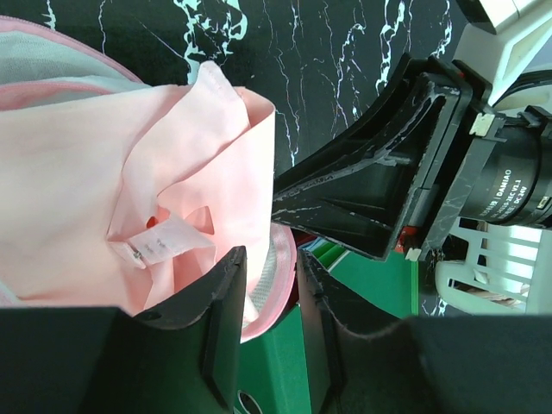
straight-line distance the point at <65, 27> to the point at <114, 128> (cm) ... 10.1
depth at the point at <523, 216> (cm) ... 17.3
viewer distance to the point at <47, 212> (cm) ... 14.2
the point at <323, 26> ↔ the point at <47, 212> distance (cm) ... 27.4
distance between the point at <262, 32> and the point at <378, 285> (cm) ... 27.4
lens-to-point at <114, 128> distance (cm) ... 14.2
